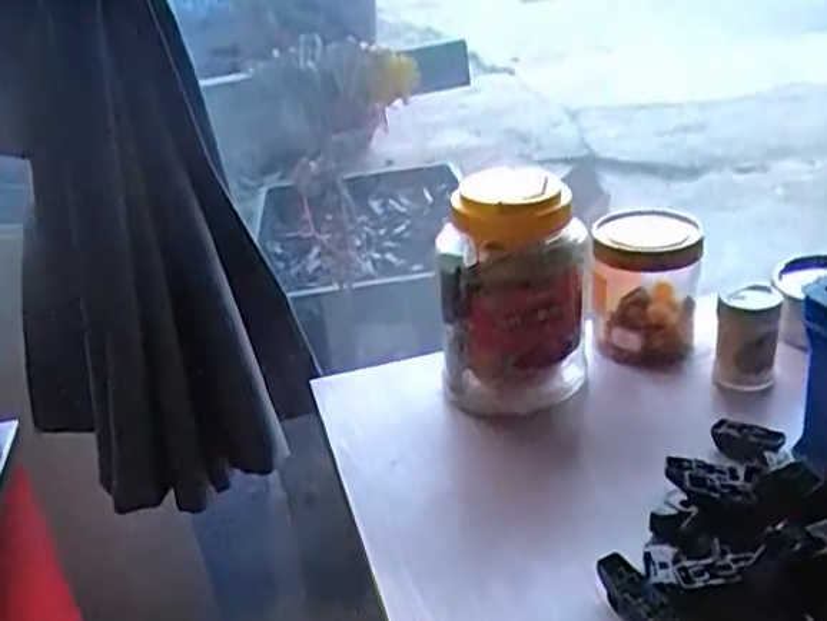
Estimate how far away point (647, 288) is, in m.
0.663
